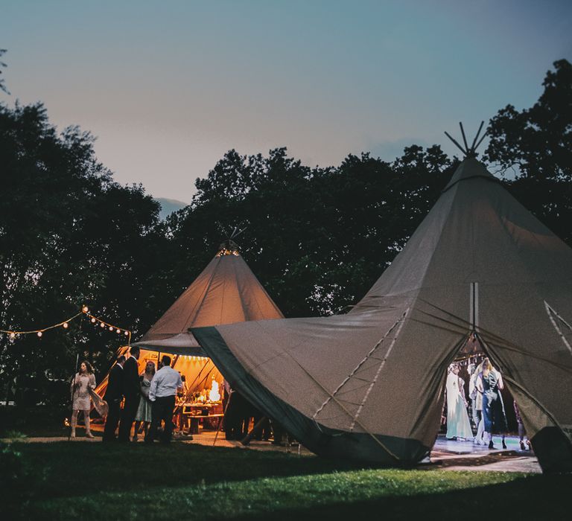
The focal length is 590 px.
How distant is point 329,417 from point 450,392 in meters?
6.18

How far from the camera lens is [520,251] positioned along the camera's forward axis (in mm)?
9852

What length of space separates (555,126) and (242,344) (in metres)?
17.3

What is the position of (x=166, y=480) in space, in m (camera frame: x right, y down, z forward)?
(-1.32, 2.43, 6.47)

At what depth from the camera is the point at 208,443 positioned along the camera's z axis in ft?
39.8

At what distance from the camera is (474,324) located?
350 inches

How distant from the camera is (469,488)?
6293 mm

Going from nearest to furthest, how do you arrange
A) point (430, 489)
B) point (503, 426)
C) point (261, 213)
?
point (430, 489) → point (503, 426) → point (261, 213)

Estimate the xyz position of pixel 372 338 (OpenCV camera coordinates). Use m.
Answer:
(1.36, 1.22, 9.20)

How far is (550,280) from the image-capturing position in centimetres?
937

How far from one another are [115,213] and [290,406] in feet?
78.6

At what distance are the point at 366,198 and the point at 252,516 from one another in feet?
85.1

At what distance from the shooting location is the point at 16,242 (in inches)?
517

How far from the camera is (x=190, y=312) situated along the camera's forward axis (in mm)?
16953

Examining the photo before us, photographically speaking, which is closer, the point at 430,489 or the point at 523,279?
the point at 430,489

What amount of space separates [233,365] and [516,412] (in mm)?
8693

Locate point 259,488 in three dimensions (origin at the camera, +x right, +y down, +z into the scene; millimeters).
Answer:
(-268, 2316, 5953)

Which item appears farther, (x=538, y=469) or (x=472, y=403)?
(x=472, y=403)

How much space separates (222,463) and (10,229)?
7122mm

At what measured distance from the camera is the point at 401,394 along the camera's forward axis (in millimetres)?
8383

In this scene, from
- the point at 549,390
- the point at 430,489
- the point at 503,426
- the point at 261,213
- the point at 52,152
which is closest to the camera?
the point at 430,489

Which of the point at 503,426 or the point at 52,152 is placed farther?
the point at 52,152

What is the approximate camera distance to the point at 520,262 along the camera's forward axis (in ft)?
31.7
